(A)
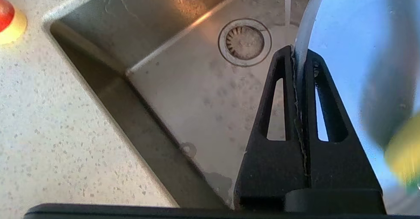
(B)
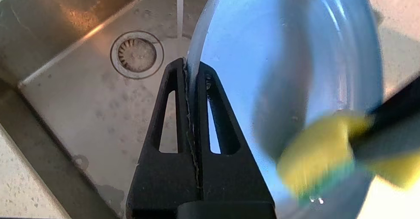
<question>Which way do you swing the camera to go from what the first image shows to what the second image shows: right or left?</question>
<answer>right</answer>
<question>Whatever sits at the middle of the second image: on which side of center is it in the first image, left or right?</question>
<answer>right</answer>
